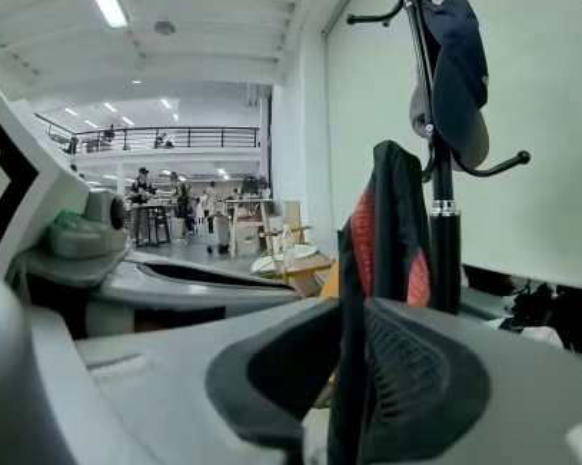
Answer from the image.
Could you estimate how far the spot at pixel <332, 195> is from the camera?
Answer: Approximately 172.2 centimeters.
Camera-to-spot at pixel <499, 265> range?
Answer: It's about 44.7 centimeters away.
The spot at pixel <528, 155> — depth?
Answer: Somewhere near 17.4 centimeters.
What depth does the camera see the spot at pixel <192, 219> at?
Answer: The camera is 435.8 centimeters from the spot at pixel <192, 219>.
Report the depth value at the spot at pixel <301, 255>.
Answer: Its depth is about 133.7 centimeters.
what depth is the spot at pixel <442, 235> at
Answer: It's about 26.3 centimeters away.
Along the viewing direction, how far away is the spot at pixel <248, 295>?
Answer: Around 11.1 centimeters.
